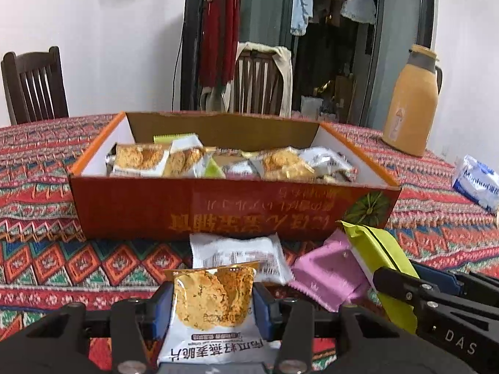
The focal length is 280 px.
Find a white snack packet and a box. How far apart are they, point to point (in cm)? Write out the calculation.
White snack packet: pixel (212, 251), depth ≈ 22.1 cm
Box: pixel (116, 208), depth ≈ 22.5 cm
Gap in the image plane ≈ 8.9 cm
Depth gap = 22.5 - 22.1 = 0.4 cm
Straight-line distance = √(gap in the image plane² + depth gap²) = √(8.9² + 0.4²) = 8.9 cm
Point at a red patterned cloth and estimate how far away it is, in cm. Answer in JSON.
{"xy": [7, 254], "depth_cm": 21.6}
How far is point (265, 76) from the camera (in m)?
1.477
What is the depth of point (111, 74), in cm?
157.0
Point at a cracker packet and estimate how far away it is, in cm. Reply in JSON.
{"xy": [212, 327], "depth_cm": 13.3}
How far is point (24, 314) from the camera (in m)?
0.168
